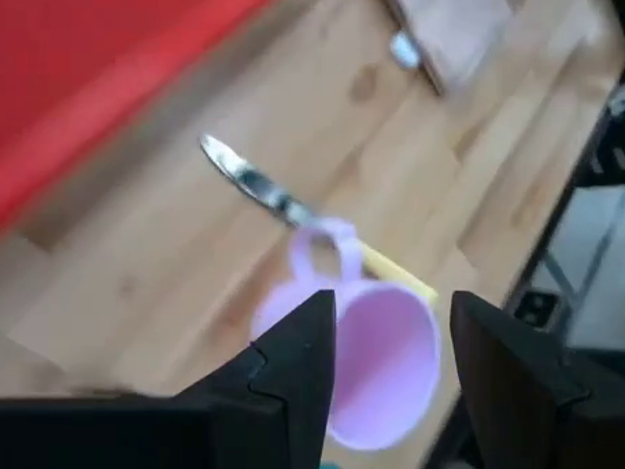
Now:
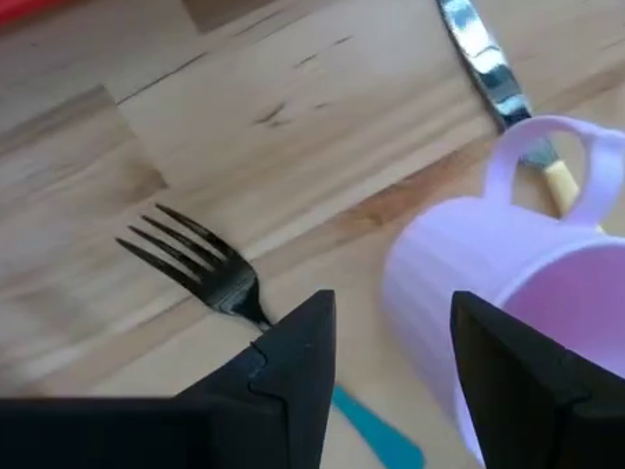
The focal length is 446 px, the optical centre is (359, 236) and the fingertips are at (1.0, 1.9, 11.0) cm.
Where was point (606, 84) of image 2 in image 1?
[348, 169]
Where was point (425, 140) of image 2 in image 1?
[244, 255]
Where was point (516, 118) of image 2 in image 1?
[300, 218]
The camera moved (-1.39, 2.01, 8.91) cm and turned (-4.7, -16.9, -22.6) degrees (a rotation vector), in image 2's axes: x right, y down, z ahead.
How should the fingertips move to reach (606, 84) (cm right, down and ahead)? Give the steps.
In image 1: (348, 169)
Lens distortion: small
Corrected for the turn = (348, 169) rotated by (4.7, 16.9, 22.6) degrees = (516, 156)
Parallax in x = 516 - 606 = -90 px
Pixels from centre = 516 - 359 = 157 px
Depth = (focal length * move right - pixels from centre * move ahead) / parallax = (446 * (-1.39) - 157 * 8.91) / (-90) = (-619.94 - 1398.87) / (-90) = -2018.81 / (-90) = 22.4 cm
Right of the camera ~ 12.6 cm
Down from the camera ~ -7.7 cm
From the fingertips = (right, down, depth) - fingertips = (12.6, -7.7, 22.4) - (1.0, 1.9, 11.0) = (11.6, -9.6, 11.4) cm
Between the fingers? no
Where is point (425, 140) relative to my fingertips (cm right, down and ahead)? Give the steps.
In image 1: (244, 255)
Lens distortion: small
Corrected for the turn = (244, 255) rotated by (4.7, 16.9, 22.6) degrees = (383, 200)
Parallax in y = 200 - 140 = 60 px
Pixels from centre = 200 - 236 = -36 px
Depth = (focal length * move down - pixels from centre * move ahead) / parallax = (446 * 2.01 - (-36) * 8.91) / 60 = (896.46 - (-320.76)) / 60 = 1217.22 / 60 = 20.3 cm
Right of the camera = (x - centre x) * depth / focal length = (425 - 359) * 20.3 / 446 = 3.0 cm
Down from the camera = (y - centre y) * depth / focal length = (140 - 236) * 20.3 / 446 = -4.4 cm
From the fingertips = (right, down, depth) - fingertips = (3.0, -4.4, 20.3) - (1.0, 1.9, 11.0) = (2.0, -6.3, 9.3) cm
Between the fingers? no
